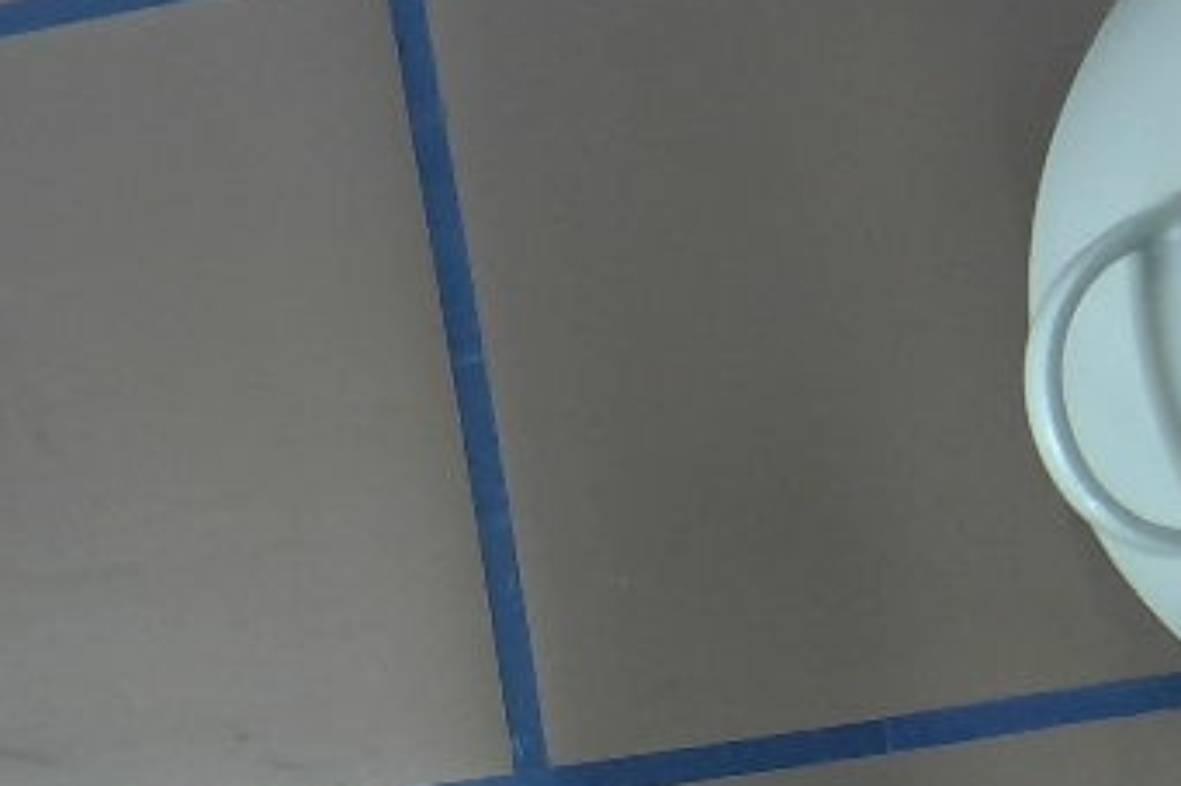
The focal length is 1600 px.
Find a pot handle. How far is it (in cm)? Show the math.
Pixel: (1158, 237)
Edges: (1092, 240), (1179, 557)
Size in the image = sqrt((1179 - 1092)^2 + (557 - 240)^2) = 329 px
Actual size ≈ 6.5 cm
Depth = focal length * actual size / size in the image = 1600 * 6.5 / 329 = 31.6 cm
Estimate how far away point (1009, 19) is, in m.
0.428
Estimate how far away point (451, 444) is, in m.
0.446
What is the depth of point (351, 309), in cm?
44.6
